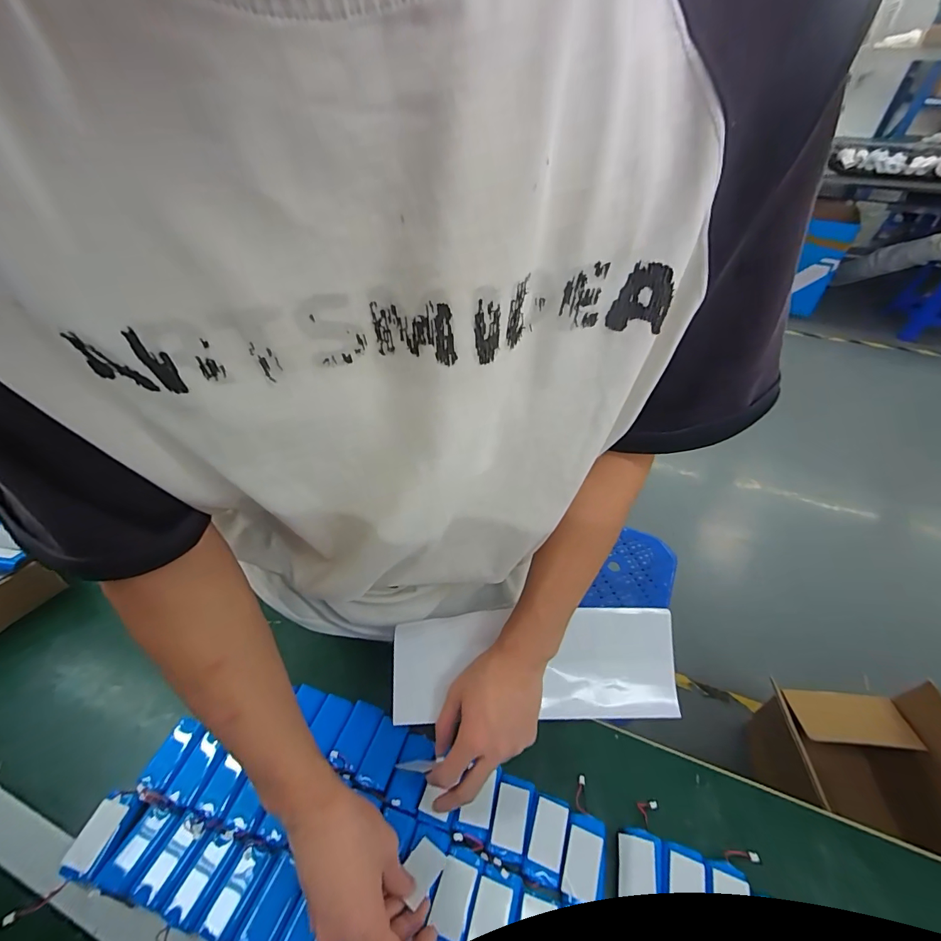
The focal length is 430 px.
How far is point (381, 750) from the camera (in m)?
0.469
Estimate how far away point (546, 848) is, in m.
0.414
